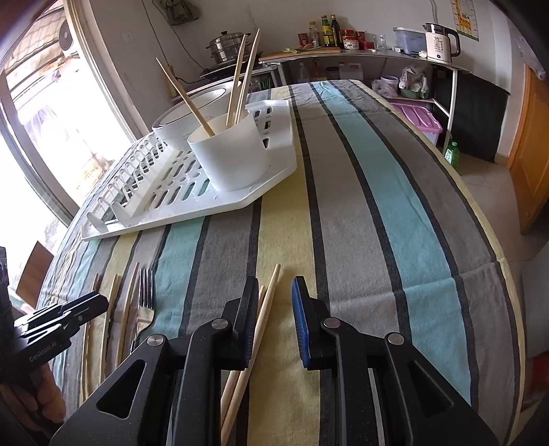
Out of the spot at [129, 143] and the spot at [408, 328], closest to the camera is the spot at [408, 328].
In the comparison between the spot at [296, 108] and the spot at [173, 344], the closer to the camera is the spot at [173, 344].
Looking through the camera, the spot at [388, 216] is about 15.5 centimeters away.
